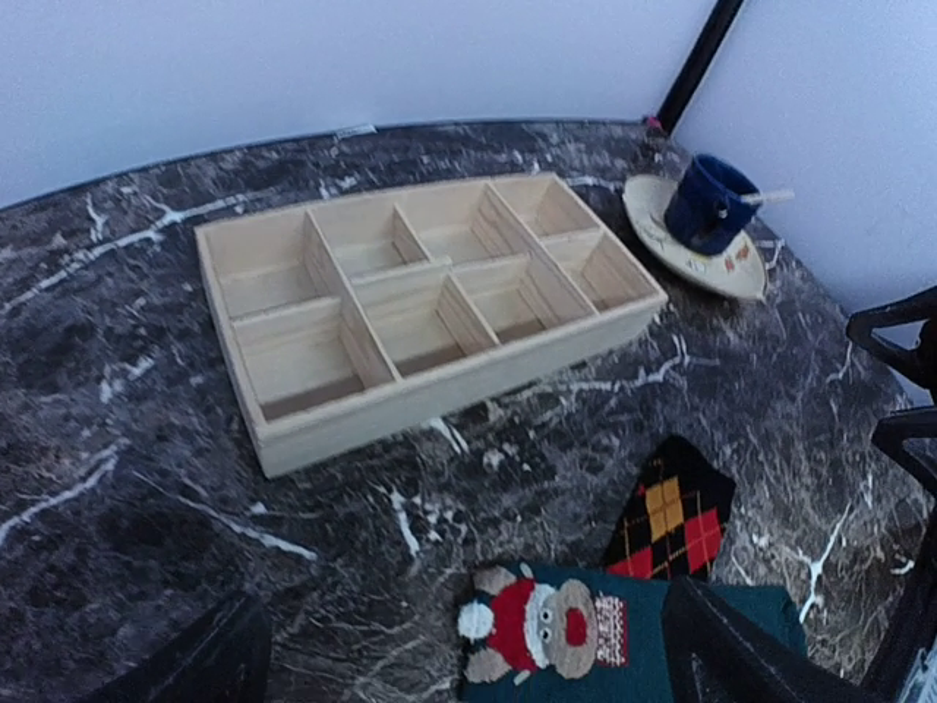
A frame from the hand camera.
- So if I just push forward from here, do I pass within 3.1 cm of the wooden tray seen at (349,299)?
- No.
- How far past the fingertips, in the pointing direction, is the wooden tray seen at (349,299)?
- 21.9 cm.
